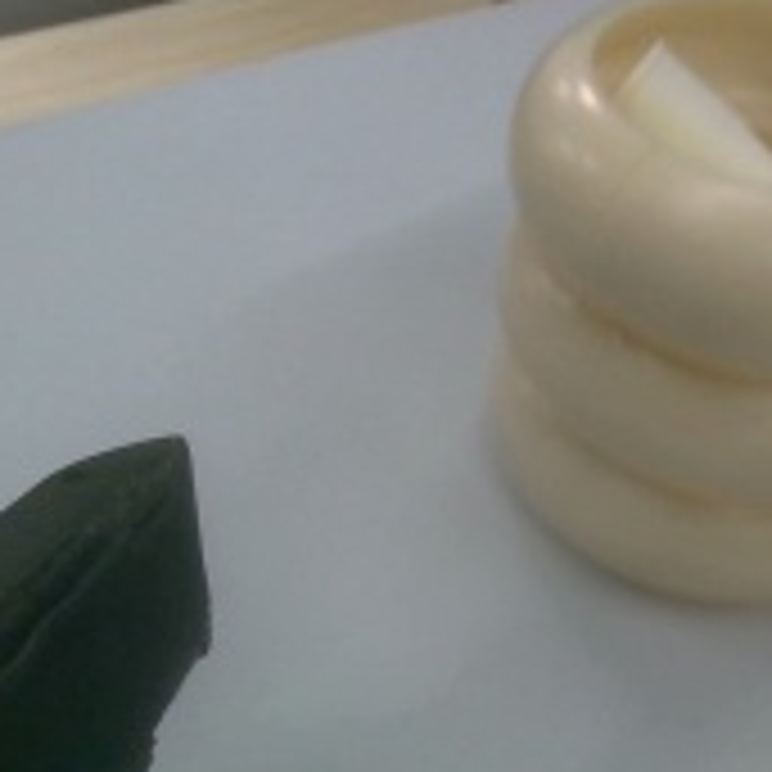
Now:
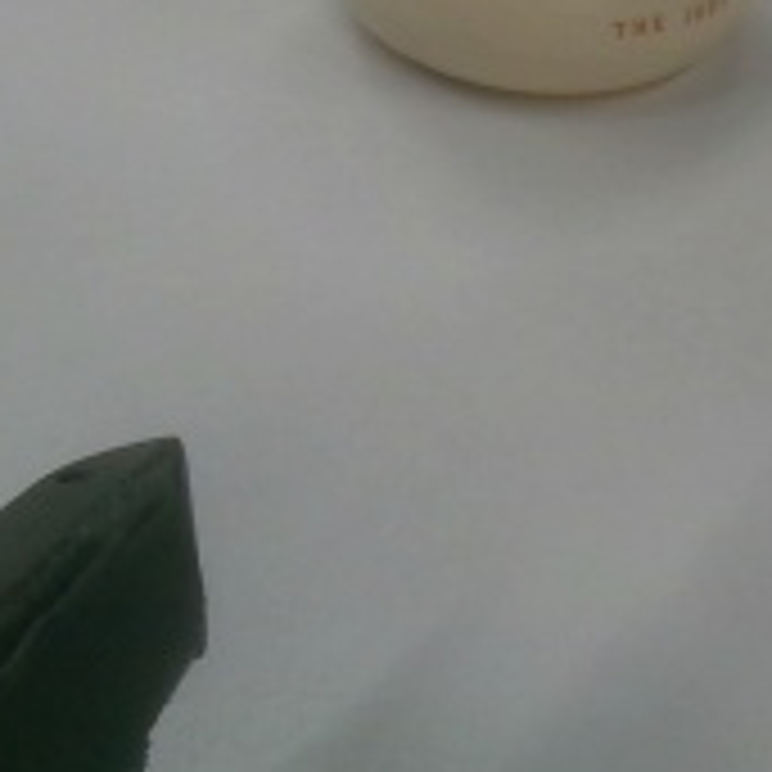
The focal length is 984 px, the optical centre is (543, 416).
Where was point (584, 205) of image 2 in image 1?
[747, 753]
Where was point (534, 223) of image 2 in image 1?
out of view
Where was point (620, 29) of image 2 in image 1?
out of view
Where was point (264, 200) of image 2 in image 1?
[416, 730]
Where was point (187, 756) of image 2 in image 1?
out of view
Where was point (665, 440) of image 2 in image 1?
out of view
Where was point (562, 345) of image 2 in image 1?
out of view
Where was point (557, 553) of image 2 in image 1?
out of view
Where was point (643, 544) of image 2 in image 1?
out of view
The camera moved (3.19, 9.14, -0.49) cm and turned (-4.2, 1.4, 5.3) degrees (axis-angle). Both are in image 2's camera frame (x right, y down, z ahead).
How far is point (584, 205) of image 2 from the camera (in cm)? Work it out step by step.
Same point in image 1: (747, 753)
Lens distortion: small
Without the rotation = (747, 753) rotated by (4.2, -1.4, -5.3) degrees = (744, 654)
Shift in y = 654 - 205 = 449 px
Pixels from centre = 654 - 416 = 238 px
Depth = (focal length · move down - pixels from centre · move ahead) / shift = (984 · 9.14 - 238 · (-0.49)) / 449 = (8993.76 - (-116.62)) / 449 = 9110.38 / 449 = 20.3 cm
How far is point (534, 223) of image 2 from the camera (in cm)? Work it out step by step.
Same point in image 1: out of view, so can't triangulate
Depth ≈ 19.8 cm
